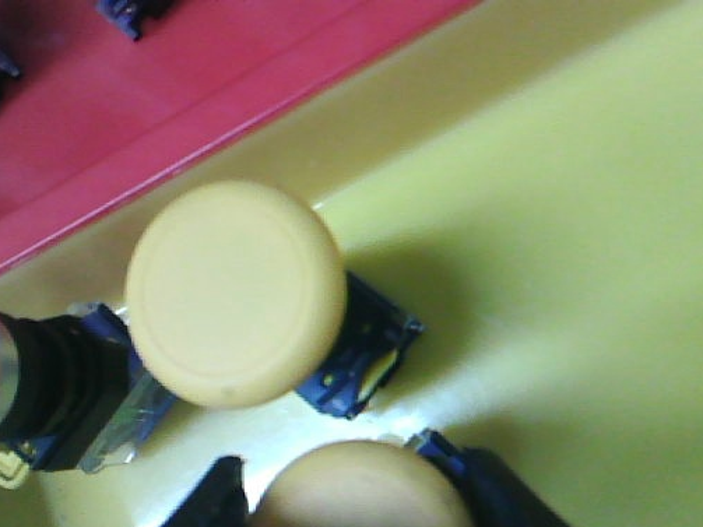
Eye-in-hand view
required jaw opening for the yellow button @ (235,285): 3.8cm.
the yellow button @ (235,285) distance to camera: 11.1cm.
the glossy yellow tray depth (from camera): 17.8cm.
